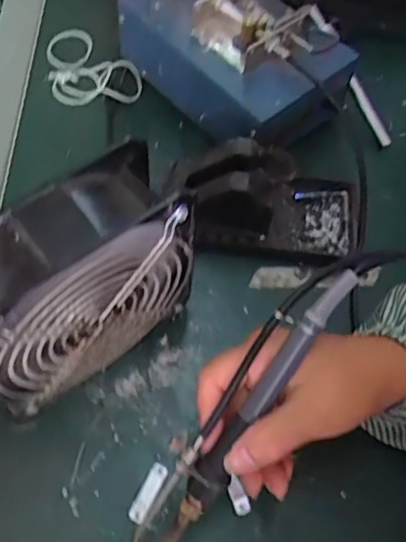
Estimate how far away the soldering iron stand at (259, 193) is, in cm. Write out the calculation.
Edge pixels: (161, 186), (357, 215)
Actual size ≈ 15.3 cm
Apparent size = √((357 - 161)² + (215 - 186)²) = 198 px
Focal length ≈ 590 px
Depth = focal length · actual size / apparent size = 590 · 15.3 / 198 = 45.6 cm
